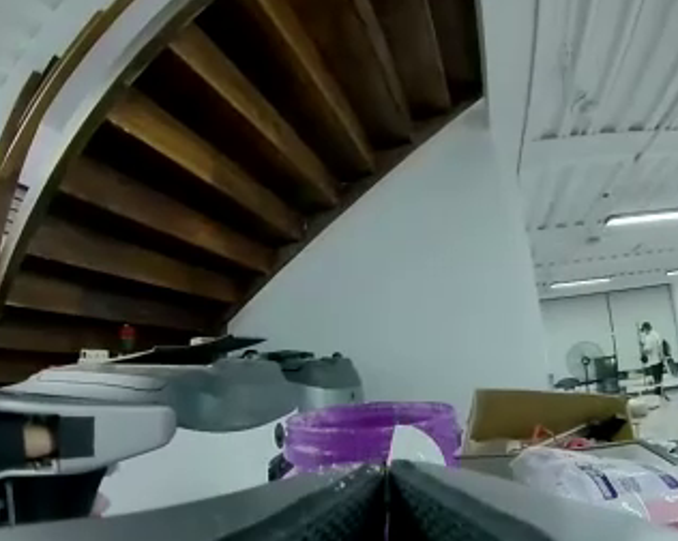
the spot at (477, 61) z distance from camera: 149.7 cm.
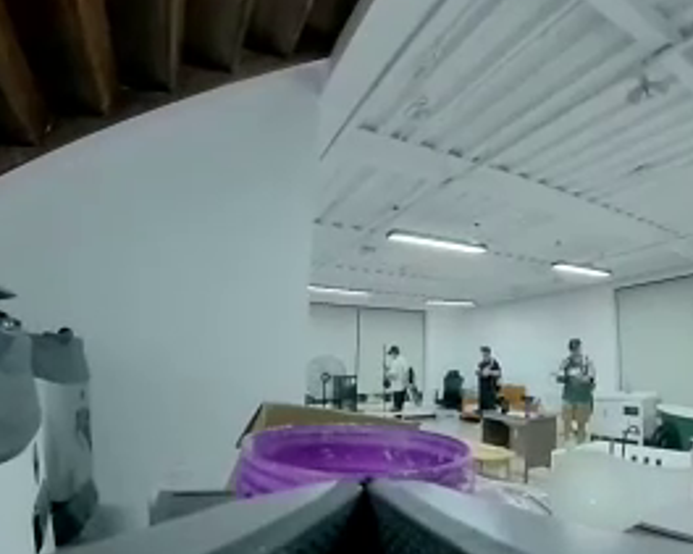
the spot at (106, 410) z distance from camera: 130.7 cm.
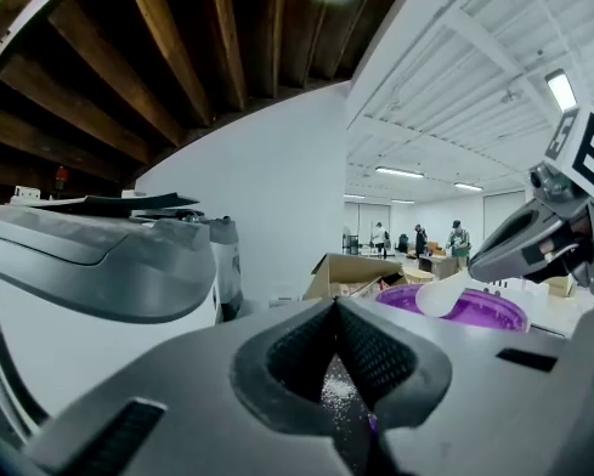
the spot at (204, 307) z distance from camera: 31.8 cm.
